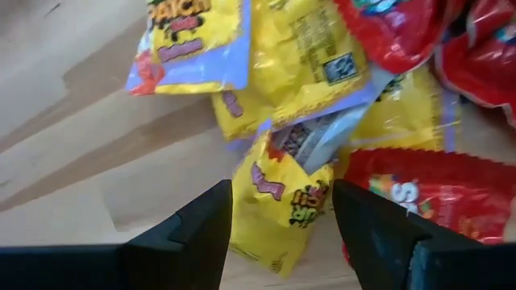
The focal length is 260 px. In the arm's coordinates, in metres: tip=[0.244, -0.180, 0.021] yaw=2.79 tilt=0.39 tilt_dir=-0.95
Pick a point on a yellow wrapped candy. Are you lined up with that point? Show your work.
Yellow wrapped candy: pixel (287, 200)
Where the gripper would land: (288, 190)
Error right in the picture ≈ 0.000 m
Error up in the picture ≈ -0.004 m
Picture right, in the arm's axes = (cos(yaw), sin(yaw)) = (cos(2.79), sin(2.79)) = (-0.939, 0.344)
Picture up, in the arm's axes = (-sin(yaw), cos(yaw)) = (-0.344, -0.939)
Move = error right × picture right + error up × picture up = 0.000 × (-0.939, 0.344) + (-0.004) × (-0.344, -0.939) = (0.001, 0.004) m
Target = tip + move = (0.244, -0.180) + (0.001, 0.004) = (0.245, -0.176) m
Length of the move = √(0.001² + 0.004²) = 0.004 m
Lined up (within 0.02 m)? 0.004 < 0.02, so yes
